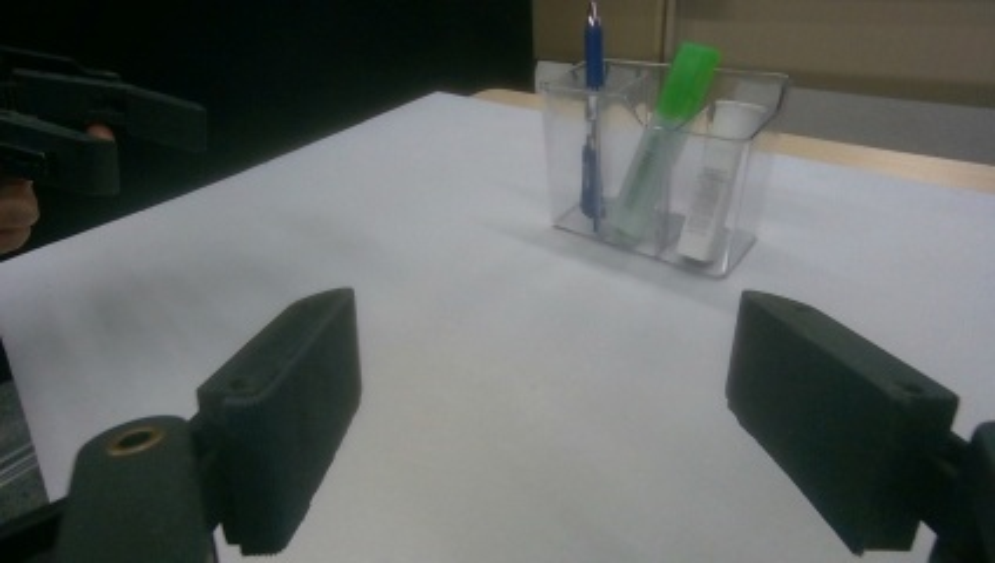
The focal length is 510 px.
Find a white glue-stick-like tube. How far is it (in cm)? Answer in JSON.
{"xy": [738, 120], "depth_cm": 28.0}
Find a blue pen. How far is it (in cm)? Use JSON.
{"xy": [592, 198], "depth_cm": 33.1}
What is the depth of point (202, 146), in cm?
28.2
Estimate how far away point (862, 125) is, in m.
2.037
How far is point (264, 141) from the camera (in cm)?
101.1
